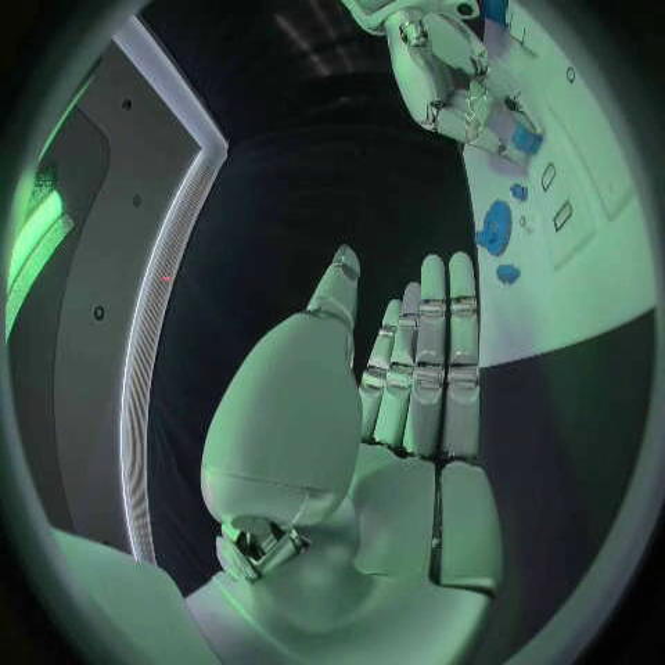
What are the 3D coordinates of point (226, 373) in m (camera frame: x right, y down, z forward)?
(-0.464, 0.142, 0.719)

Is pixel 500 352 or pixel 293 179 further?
pixel 293 179

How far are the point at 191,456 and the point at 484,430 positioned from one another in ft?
3.642

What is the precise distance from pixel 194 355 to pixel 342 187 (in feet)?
3.195

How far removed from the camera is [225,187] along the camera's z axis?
1151 mm

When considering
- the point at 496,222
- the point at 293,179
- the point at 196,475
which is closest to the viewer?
the point at 496,222

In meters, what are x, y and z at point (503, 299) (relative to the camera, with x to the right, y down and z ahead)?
(0.218, -0.033, 0.190)

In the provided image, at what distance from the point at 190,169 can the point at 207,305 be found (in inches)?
49.11

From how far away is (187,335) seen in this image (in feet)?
2.901

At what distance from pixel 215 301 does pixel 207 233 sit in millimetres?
543

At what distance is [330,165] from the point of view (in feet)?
2.621

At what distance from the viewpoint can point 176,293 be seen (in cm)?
105.2

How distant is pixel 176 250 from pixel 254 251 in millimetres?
922

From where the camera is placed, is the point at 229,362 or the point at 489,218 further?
the point at 229,362

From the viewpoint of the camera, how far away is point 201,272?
0.972 meters

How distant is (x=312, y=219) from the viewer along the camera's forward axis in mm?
748

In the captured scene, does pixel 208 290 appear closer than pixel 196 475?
No

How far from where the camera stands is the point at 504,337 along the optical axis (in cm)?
18.2

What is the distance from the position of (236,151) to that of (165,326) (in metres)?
1.350

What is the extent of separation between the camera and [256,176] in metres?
1.010

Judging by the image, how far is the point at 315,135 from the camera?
903 mm

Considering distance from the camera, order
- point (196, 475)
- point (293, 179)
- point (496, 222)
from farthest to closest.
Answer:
point (293, 179), point (196, 475), point (496, 222)

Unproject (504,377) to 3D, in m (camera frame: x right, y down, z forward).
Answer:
(0.202, 0.044, 0.172)
